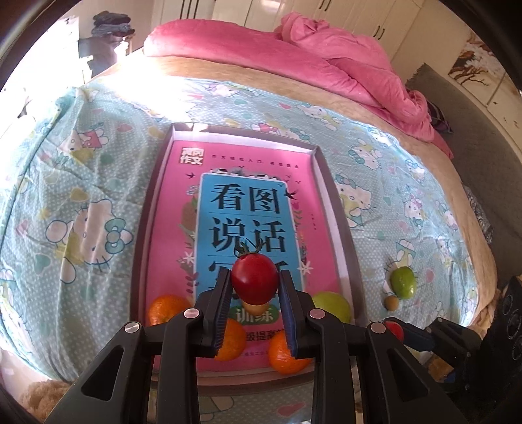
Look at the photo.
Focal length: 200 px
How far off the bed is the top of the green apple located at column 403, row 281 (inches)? 1.0 inches
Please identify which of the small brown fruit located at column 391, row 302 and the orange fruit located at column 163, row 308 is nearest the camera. the orange fruit
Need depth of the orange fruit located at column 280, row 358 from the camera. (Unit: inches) 5.3 inches
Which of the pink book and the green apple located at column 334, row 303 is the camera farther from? the pink book
